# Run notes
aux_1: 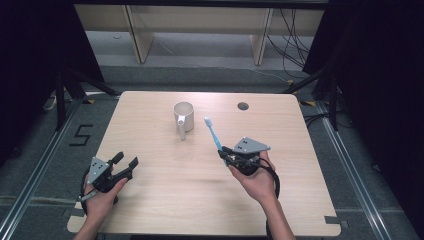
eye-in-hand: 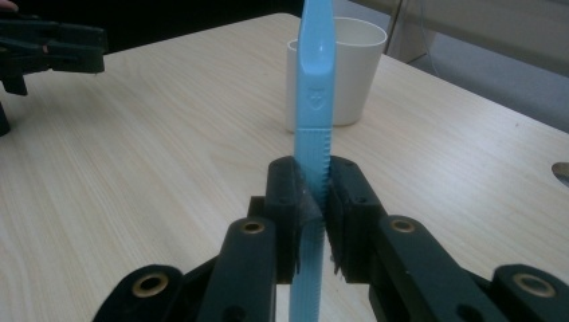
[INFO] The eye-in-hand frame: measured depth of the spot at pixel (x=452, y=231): 24.6 cm
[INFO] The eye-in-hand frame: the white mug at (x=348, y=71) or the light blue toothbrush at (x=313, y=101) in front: the light blue toothbrush
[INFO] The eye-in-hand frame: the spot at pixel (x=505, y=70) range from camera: 190.3 cm
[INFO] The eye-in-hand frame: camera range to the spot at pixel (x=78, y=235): 22.3 cm
